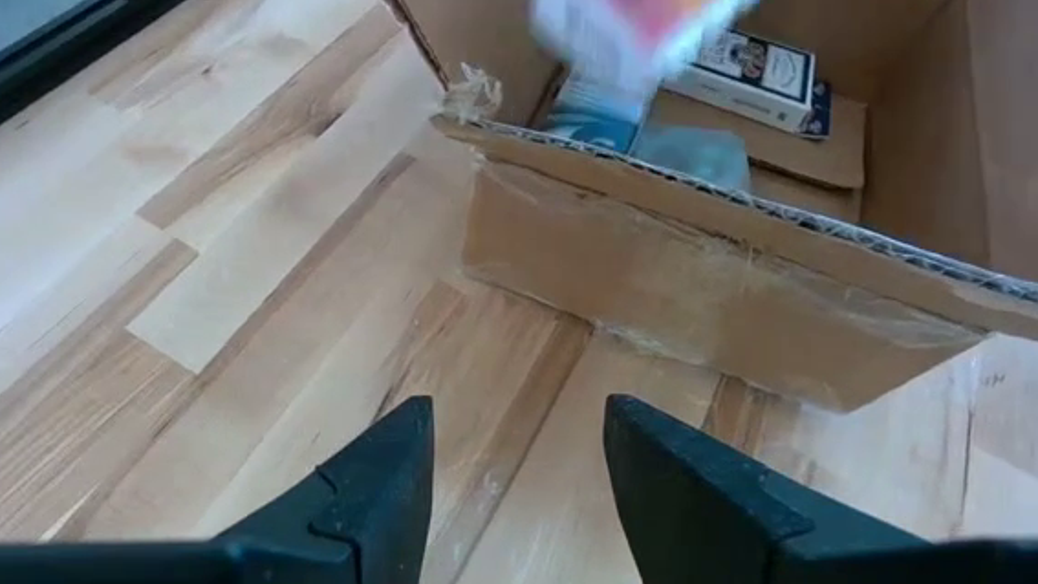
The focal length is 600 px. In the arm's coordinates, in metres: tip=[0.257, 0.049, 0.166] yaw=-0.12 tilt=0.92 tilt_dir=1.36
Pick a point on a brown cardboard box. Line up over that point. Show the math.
Brown cardboard box: at (773, 292)
Where the gripper would land: (446, 581)
Error right in the image ≈ 0.122 m
Error up in the image ≈ 0.097 m
Image right, in the arm's axes = (cos(yaw), sin(yaw)) = (cos(-0.12), sin(-0.12)) = (0.993, -0.120)
Image up, in the arm's axes = (-sin(yaw), cos(yaw)) = (0.120, 0.993)
Move = error right × image right + error up × image up = 0.122 × (0.993, -0.120) + 0.097 × (0.120, 0.993) = (0.133, 0.082) m
New position = tip + move = (0.257, 0.049) + (0.133, 0.082) = (0.390, 0.131) m
Distance to move = √(0.133² + 0.082²) = 0.156 m
Lined up already (within 0.02 m)? 0.156 ≥ 0.02, so no
